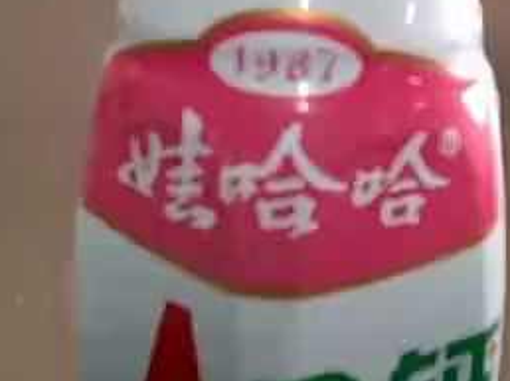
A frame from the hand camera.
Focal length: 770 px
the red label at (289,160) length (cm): 4.5
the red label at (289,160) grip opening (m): 0.029
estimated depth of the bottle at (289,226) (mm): 78
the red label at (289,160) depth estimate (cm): 7.7
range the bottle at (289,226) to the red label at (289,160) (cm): 0.7
